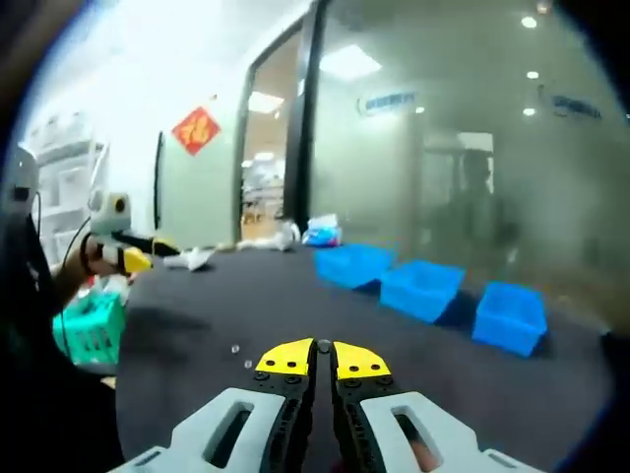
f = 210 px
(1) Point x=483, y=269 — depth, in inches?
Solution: Approximately 16.8 inches.
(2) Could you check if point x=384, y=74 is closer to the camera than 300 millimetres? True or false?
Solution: False.
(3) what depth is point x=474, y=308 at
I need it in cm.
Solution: Approximately 31.4 centimetres.
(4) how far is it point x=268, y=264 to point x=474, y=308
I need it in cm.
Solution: Approximately 49.5 centimetres.
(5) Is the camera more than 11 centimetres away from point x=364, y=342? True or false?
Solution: True.
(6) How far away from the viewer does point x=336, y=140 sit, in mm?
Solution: Approximately 769 millimetres.
